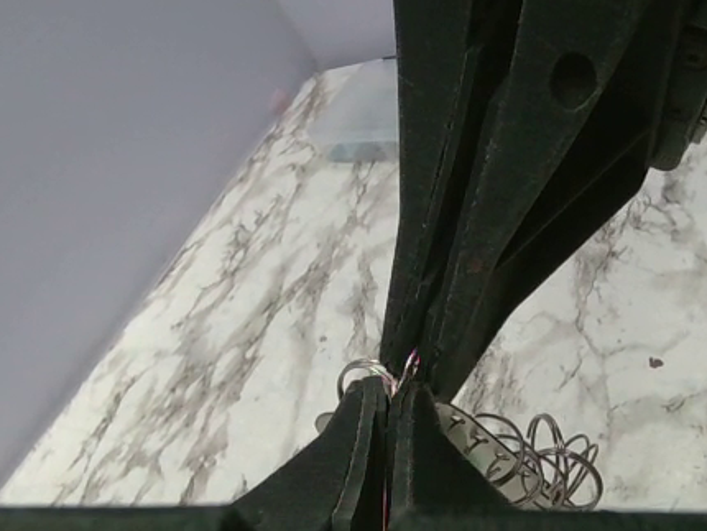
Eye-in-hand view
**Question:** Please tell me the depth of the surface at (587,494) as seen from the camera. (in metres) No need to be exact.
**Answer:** 0.35

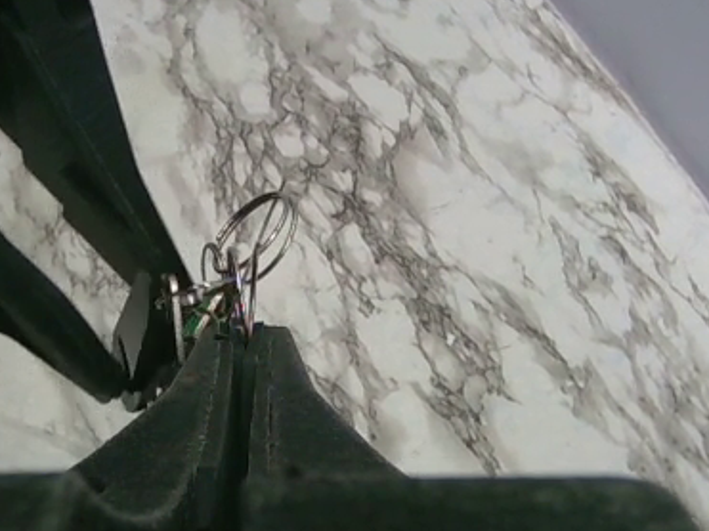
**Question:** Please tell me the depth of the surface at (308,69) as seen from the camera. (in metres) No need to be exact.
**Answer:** 0.57

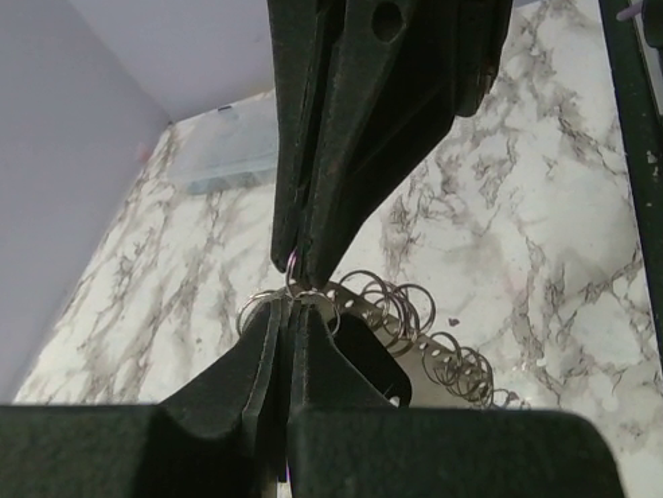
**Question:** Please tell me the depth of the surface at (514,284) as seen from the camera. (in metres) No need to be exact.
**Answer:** 0.43

